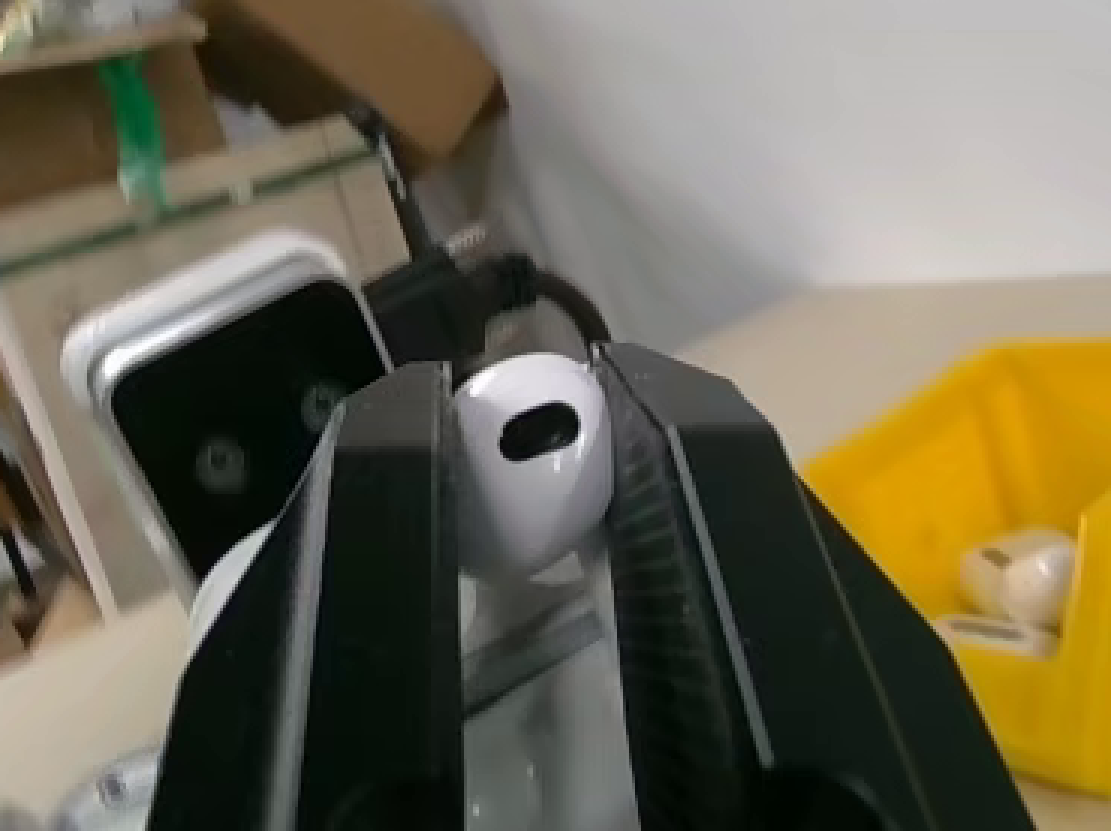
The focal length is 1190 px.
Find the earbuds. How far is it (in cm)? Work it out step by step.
Position in the image: (534, 453)
Edge pixels: (530, 357), (539, 570)
Size in pixels = sqrt((539 - 530)**2 + (570 - 357)**2) = 213 px
True size ~ 1.7 cm
Distance from the camera = focal length * true size / size in pixels = 1190 * 1.7 / 213 = 9.5 cm
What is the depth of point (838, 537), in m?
0.071
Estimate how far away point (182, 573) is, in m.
0.177
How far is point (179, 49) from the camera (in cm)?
108.3
